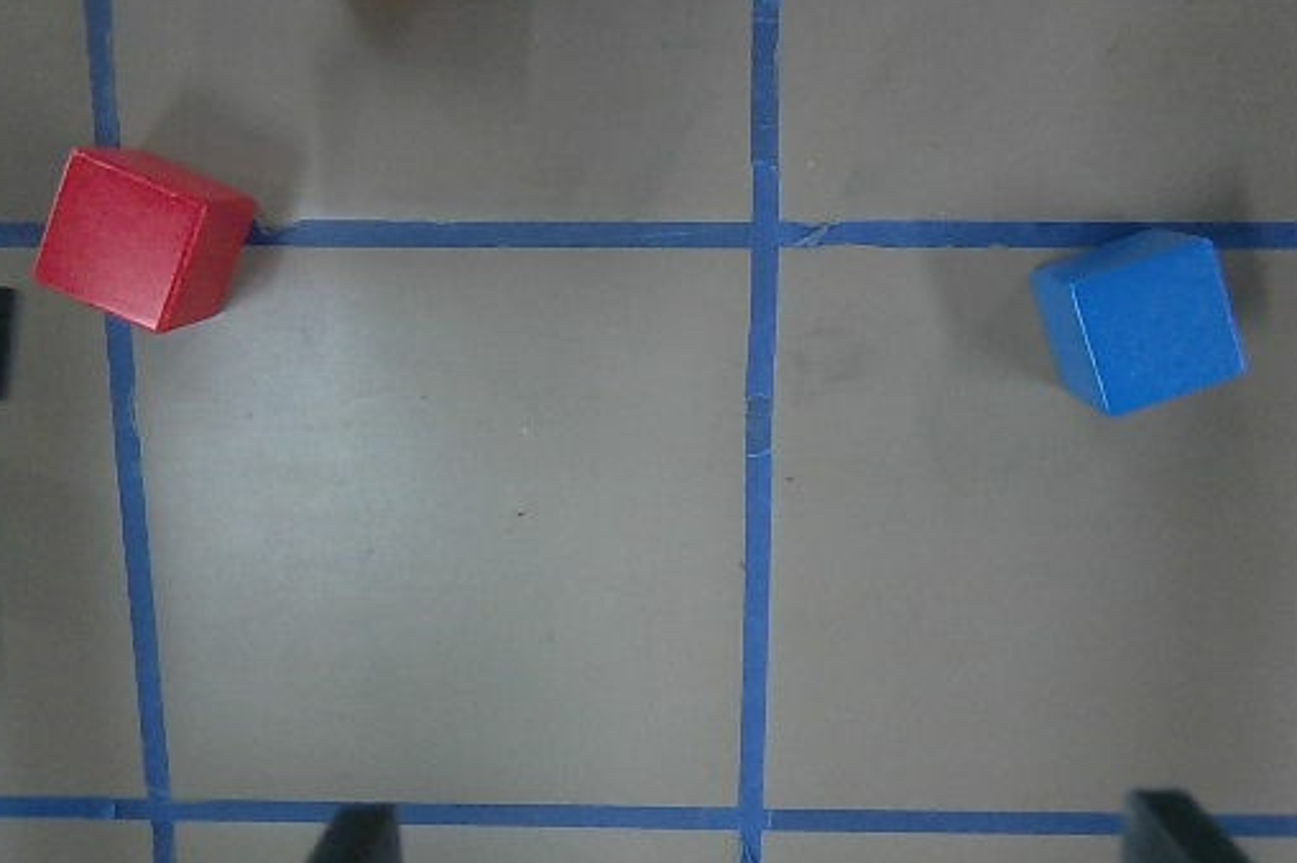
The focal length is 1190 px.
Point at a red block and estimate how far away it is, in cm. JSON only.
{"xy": [141, 241], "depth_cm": 40.0}
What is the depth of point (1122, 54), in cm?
42.8
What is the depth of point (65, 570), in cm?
47.6
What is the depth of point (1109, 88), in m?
0.430
